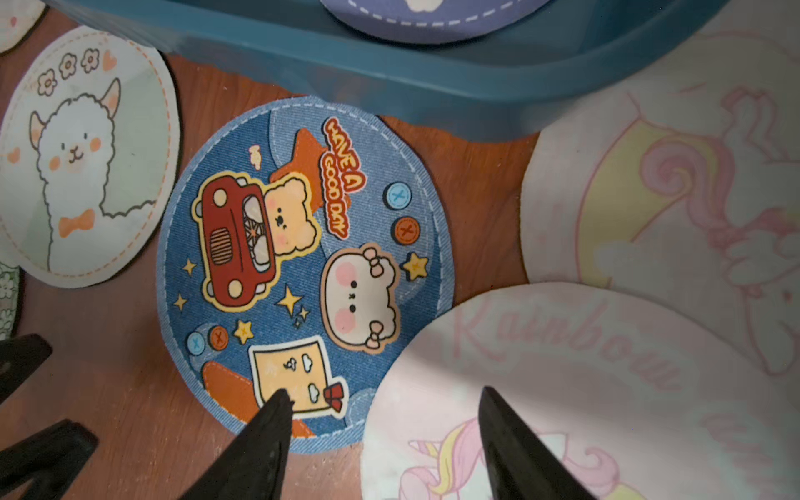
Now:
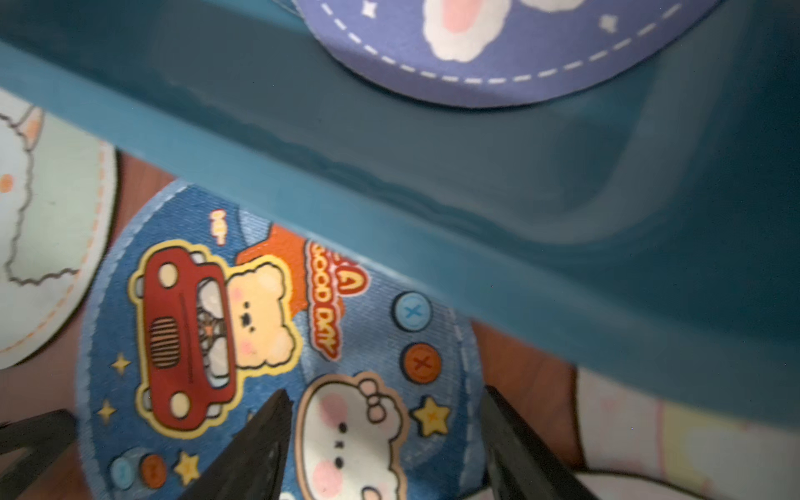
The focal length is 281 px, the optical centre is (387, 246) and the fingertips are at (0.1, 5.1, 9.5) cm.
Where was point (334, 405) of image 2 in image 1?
[347, 270]
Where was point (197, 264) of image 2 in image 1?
[241, 186]
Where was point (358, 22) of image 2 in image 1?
out of view
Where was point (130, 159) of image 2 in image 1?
[188, 116]
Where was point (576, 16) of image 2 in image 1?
out of view
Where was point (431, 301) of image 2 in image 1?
[410, 186]
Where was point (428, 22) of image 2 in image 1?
out of view
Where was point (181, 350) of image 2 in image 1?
[234, 249]
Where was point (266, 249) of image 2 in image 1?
[291, 168]
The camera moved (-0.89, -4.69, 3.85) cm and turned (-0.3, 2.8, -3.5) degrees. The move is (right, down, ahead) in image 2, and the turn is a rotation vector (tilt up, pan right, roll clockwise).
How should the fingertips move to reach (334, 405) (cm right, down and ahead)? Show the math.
Match in image 1: (347, 270)
Lens distortion: small
Without the rotation = (347, 270) rotated by (0.3, -2.8, 3.5) degrees = (332, 266)
Shift in y = 266 - 405 = -139 px
Pixels from centre = 266 - 246 = 20 px
Depth = (focal length · move down - pixels from centre · move ahead) / shift = (281 · (-4.69) - 20 · 3.85) / (-139) = (-1317.89 - 77) / (-139) = -1394.89 / (-139) = 10.0 cm
Right of the camera ≈ -1.9 cm
Down from the camera ≈ 5.3 cm
Offset = (right, down, depth) - fingertips = (-1.9, 5.3, 10.0) - (0.1, 5.1, 9.5) = (-2.0, 0.2, 0.5) cm
Between the fingers? yes
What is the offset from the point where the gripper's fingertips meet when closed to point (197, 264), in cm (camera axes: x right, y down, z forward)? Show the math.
Match in image 1: (241, 186)
Lens distortion: small
Without the rotation = (241, 186) rotated by (0.3, -2.8, 3.5) degrees = (227, 173)
Shift in y = 173 - 264 = -91 px
Pixels from centre = 173 - 246 = -73 px
Depth = (focal length · move down - pixels from centre · move ahead) / shift = (281 · (-4.69) - (-73) · 3.85) / (-91) = (-1317.89 - (-281.05)) / (-91) = -1036.84 / (-91) = 11.4 cm
Right of the camera = (x - centre x) · depth / focal length = (197 - 387) · 11.4 / 281 = -7.7 cm
Down from the camera = (y - centre y) · depth / focal length = (264 - 246) · 11.4 / 281 = 0.7 cm
Offset = (right, down, depth) - fingertips = (-7.7, 0.7, 11.4) - (0.1, 5.1, 9.5) = (-7.8, -4.4, 1.9) cm
Between the fingers? no
